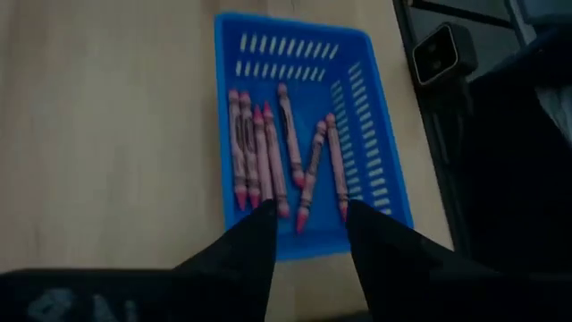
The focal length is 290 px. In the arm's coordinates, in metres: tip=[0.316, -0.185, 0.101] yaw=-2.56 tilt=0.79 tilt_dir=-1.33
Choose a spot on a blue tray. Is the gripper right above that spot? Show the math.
Blue tray: pixel (316, 57)
Where the gripper would land: (255, 244)
Offset right in the picture ~ 0.033 m
Offset up in the picture ~ 0.138 m
Picture right, in the arm's axes = (cos(yaw), sin(yaw)) = (cos(-2.56), sin(-2.56)) = (-0.836, -0.549)
Picture up, in the arm's axes = (-sin(yaw), cos(yaw)) = (0.549, -0.836)
Move = offset right * picture right + offset up * picture up = 0.033 * (-0.836, -0.549) + 0.138 * (0.549, -0.836) = (0.048, -0.133) m
Goal = tip + move = (0.316, -0.185) + (0.048, -0.133) = (0.364, -0.318) m
Distance to move = sqrt(0.048**2 + (-0.133)**2) = 0.141 m
Lined up (within 0.02 m)? 0.141 >= 0.02, so no
